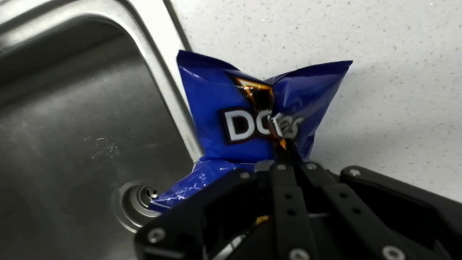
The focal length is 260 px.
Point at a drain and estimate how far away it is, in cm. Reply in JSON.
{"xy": [132, 197], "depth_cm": 50.6}
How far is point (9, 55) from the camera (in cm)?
29.5
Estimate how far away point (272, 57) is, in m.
0.264
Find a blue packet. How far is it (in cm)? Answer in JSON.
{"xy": [235, 100], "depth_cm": 15.5}
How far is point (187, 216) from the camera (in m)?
0.093
